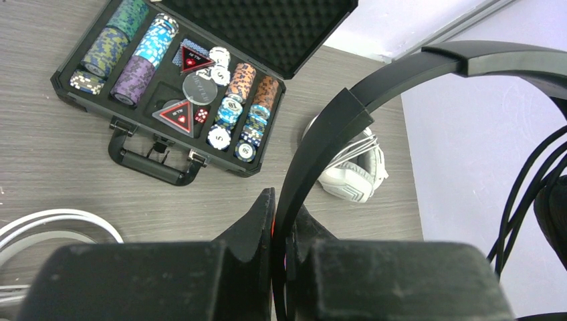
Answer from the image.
farther from lens, the spot at pixel (x=523, y=15) or the spot at pixel (x=62, y=164):
spot at pixel (x=523, y=15)
the spot at pixel (x=481, y=209) observed depth (centimeters):
68.3
estimated depth of the spot at pixel (x=386, y=42) (centimeters):
80.5
farther of the spot at pixel (x=378, y=170) and the spot at pixel (x=170, y=205):
spot at pixel (x=378, y=170)
